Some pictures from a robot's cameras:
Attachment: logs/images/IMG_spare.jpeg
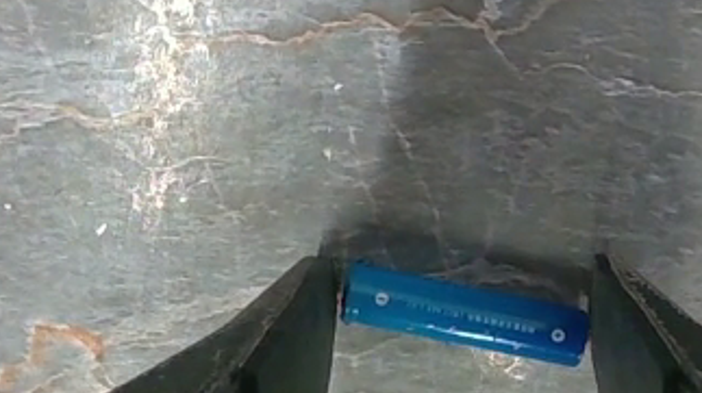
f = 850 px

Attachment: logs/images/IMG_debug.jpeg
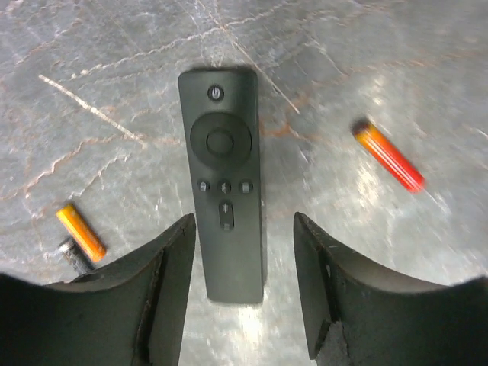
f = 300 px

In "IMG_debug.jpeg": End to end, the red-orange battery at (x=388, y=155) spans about five centimetres.
